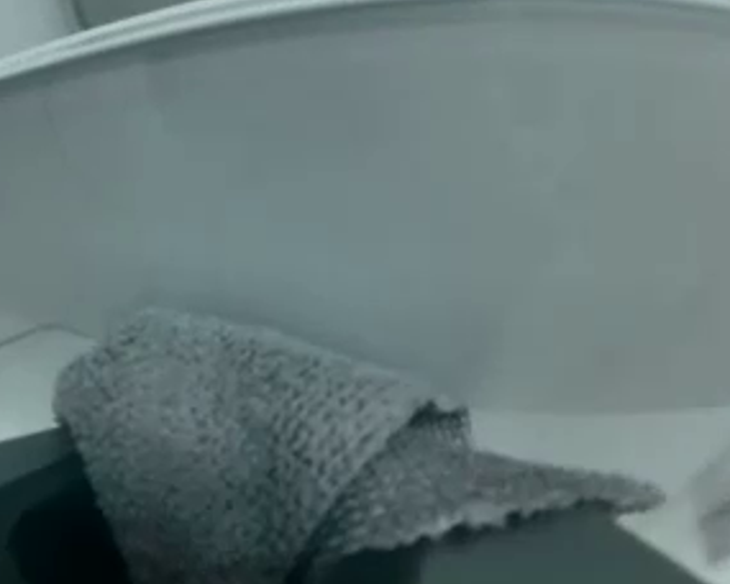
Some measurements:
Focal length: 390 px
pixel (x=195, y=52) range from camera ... 55 millimeters
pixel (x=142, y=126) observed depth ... 65 millimeters
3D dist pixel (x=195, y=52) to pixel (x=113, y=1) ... 626 millimeters
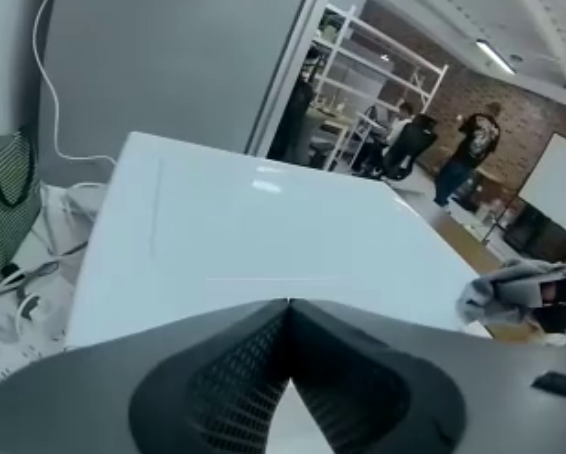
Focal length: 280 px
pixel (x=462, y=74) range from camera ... 3867 millimeters
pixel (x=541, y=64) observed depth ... 2674 millimeters
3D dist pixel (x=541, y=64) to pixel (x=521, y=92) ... 582 millimeters
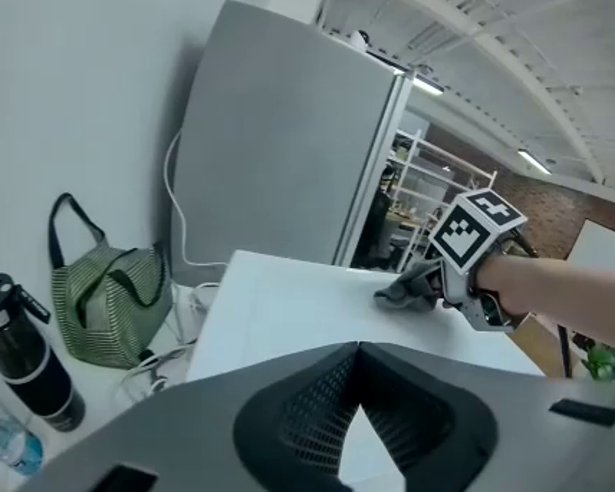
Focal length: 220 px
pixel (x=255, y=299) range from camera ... 255 millimeters
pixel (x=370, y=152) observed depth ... 575 millimeters
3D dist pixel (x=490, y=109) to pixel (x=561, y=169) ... 2086 millimeters
